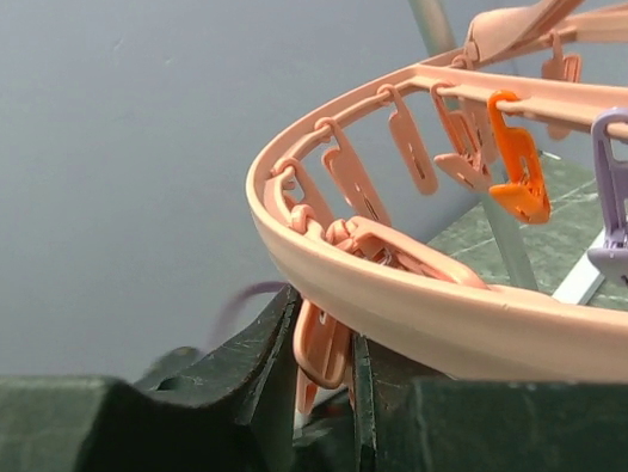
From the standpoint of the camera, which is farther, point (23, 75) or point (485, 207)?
point (23, 75)

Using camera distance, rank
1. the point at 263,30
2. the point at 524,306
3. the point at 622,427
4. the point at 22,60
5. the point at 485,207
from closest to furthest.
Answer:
the point at 622,427, the point at 524,306, the point at 485,207, the point at 22,60, the point at 263,30

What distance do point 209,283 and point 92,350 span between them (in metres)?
0.175

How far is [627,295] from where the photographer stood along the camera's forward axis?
0.496 metres

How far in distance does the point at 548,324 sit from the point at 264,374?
0.159 feet

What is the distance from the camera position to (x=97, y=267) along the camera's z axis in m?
0.599

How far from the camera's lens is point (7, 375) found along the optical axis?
2.013 ft

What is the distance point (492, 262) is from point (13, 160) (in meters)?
0.592

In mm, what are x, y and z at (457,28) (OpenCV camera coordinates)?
(202, -292, 644)

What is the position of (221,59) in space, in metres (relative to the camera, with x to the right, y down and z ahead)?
(-0.108, -0.207, 0.556)

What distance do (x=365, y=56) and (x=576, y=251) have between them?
370mm

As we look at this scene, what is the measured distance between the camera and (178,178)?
591 millimetres

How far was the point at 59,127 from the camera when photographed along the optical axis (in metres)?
0.526

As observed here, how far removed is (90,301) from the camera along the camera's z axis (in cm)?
61.3

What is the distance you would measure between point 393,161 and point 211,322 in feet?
1.158

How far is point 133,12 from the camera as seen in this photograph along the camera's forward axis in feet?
1.673

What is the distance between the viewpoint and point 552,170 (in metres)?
0.700

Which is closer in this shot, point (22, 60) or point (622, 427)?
point (622, 427)

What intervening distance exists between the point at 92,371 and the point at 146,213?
241mm

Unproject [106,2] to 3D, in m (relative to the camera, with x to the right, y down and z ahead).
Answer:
(-0.215, -0.242, 0.499)

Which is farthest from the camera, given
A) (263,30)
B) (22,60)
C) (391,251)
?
(263,30)

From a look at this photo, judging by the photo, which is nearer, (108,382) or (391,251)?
(108,382)

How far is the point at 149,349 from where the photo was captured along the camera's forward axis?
0.671 m
